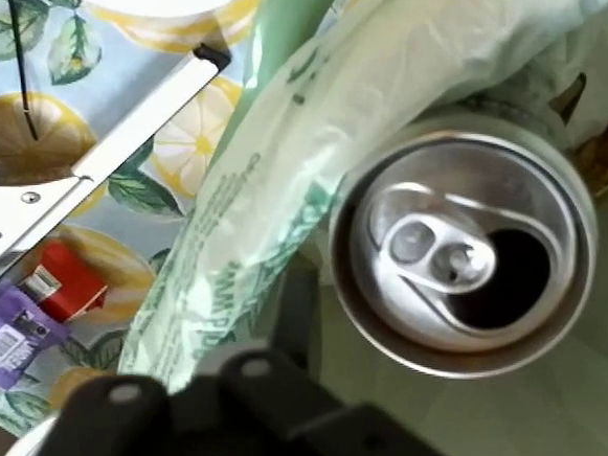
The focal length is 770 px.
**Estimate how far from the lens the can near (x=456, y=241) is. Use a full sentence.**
In camera coordinates, the can near (x=456, y=241) has a depth of 0.149 metres.

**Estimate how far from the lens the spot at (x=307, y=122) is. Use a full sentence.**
In camera coordinates, the spot at (x=307, y=122) has a depth of 0.154 metres.

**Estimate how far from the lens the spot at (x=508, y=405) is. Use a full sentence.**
In camera coordinates, the spot at (x=508, y=405) has a depth of 0.282 metres.

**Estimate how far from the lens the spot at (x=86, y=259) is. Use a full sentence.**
In camera coordinates, the spot at (x=86, y=259) has a depth of 0.459 metres.

